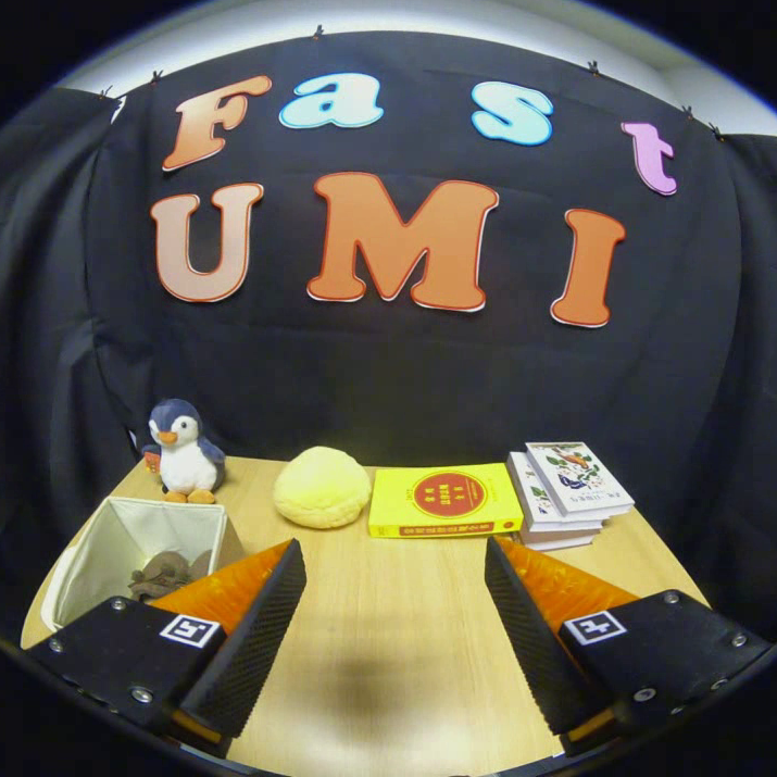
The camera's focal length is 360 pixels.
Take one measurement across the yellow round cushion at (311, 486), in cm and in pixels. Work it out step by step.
Physical size ~ 16.2 cm
Endpoints: (276, 479), (370, 498)
Apparent size = sqrt((370 - 276)**2 + (498 - 479)**2) = 96 px
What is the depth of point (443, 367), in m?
0.774
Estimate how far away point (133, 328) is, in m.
0.784
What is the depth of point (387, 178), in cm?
58.8
